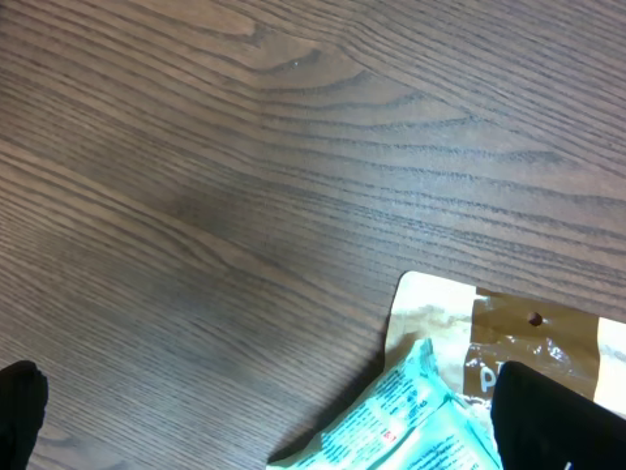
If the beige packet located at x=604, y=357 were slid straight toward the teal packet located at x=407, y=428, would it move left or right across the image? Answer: left
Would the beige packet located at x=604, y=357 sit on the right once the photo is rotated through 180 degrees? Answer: no
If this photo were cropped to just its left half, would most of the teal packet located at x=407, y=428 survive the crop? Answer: no
